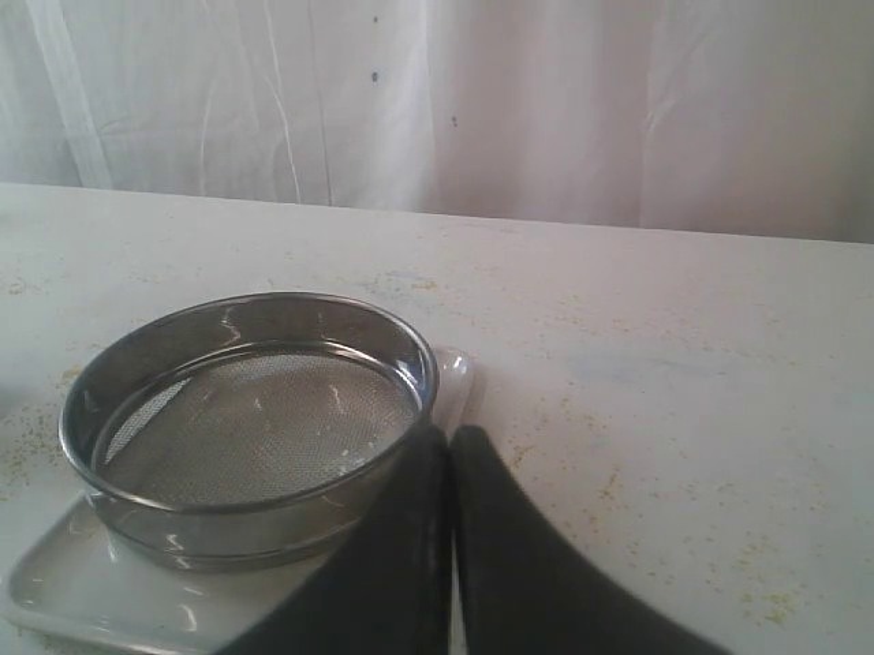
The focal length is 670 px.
A vertical line starts at the photo's centre and slides sideways. To cross the sieve before reaching a side edge, which way should it slide, right or left?
Options: left | right
Answer: left
Should a centred tool travel away from or towards the left side of the frame to grab the sieve?
Options: towards | away from
Answer: towards
